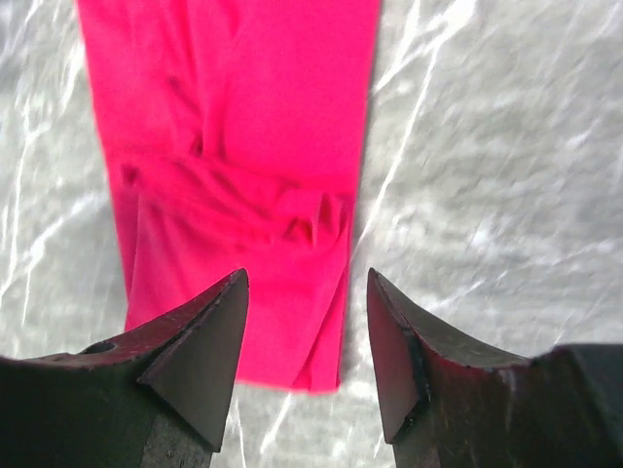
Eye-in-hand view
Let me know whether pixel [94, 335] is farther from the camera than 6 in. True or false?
true
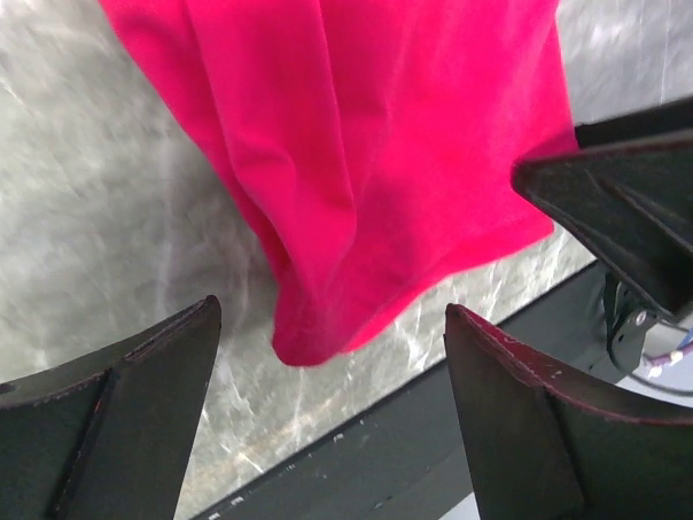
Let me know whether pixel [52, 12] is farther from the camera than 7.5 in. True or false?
false
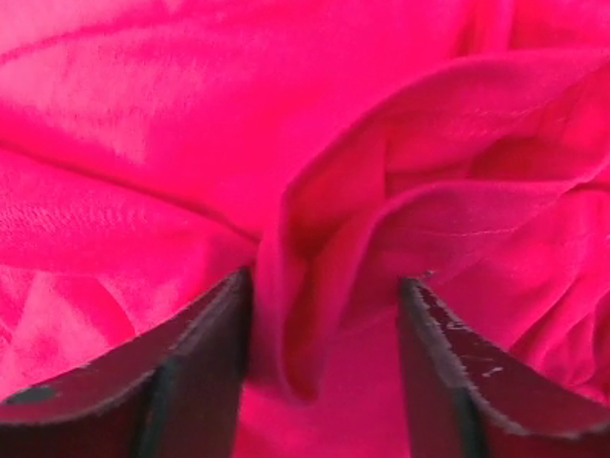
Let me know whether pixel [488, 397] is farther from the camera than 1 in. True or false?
true
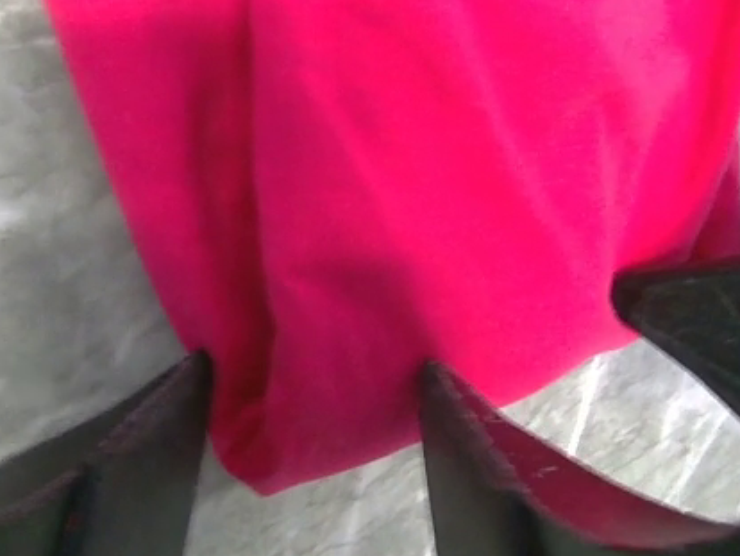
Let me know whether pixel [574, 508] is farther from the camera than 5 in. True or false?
false
